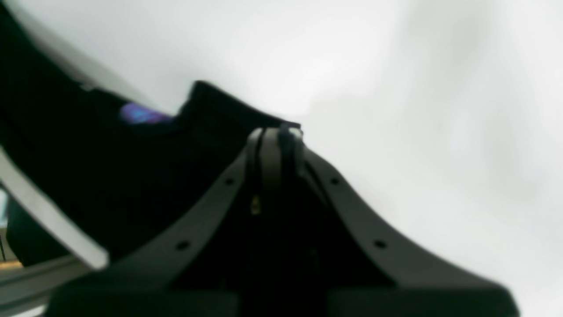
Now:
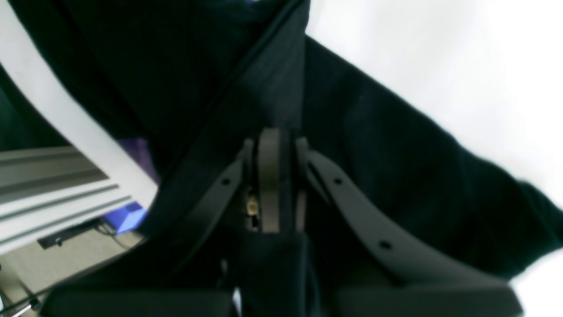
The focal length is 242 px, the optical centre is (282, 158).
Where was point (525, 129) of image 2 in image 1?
[432, 157]
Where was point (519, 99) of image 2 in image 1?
[416, 133]
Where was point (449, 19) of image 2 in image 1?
[331, 83]
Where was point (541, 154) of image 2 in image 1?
[457, 177]
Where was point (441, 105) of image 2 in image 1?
[348, 155]
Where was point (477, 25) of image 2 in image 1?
[355, 82]
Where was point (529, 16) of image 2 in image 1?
[397, 62]
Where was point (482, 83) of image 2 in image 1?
[377, 128]
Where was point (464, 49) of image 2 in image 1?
[352, 103]
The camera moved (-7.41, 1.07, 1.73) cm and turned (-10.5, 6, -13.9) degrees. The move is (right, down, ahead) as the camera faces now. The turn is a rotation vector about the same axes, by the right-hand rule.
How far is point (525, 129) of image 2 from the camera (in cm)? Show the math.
In image 1: (432, 157)
Lens distortion: small
Without the rotation = (432, 157) rotated by (10.5, -6, 13.9) degrees = (401, 145)
Disparity in x = 401 - 525 = -124 px
Pixels from centre = 401 - 282 = 119 px
Depth = (focal length * move right - pixels from centre * move ahead) / disparity = (242 * (-7.41) - 119 * 1.73) / (-124) = (-1793.22 - 205.87) / (-124) = -1999.09 / (-124) = 16.1 cm
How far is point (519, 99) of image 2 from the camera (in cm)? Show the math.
In image 1: (416, 133)
Lens distortion: small
Without the rotation = (416, 133) rotated by (10.5, -6, 13.9) degrees = (395, 119)
Disparity in x = 395 - 519 = -124 px
Pixels from centre = 395 - 282 = 113 px
Depth = (focal length * move right - pixels from centre * move ahead) / disparity = (242 * (-7.41) - 113 * 1.73) / (-124) = (-1793.22 - 195.49) / (-124) = -1988.71 / (-124) = 16.0 cm
